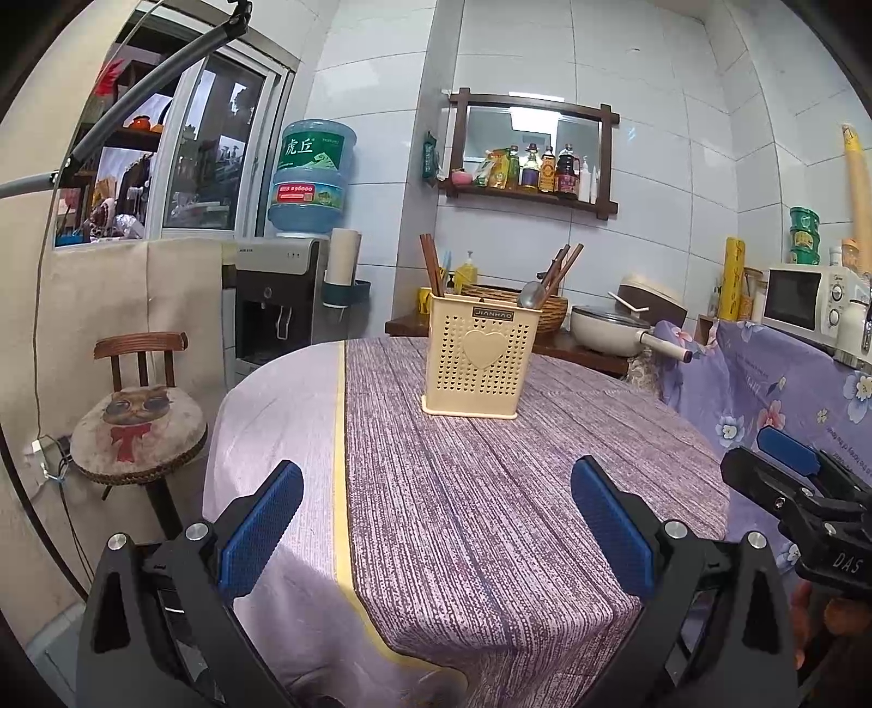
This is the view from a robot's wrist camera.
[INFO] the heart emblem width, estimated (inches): 2.0
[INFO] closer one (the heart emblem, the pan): heart emblem
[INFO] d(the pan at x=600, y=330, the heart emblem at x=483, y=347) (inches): 26.4
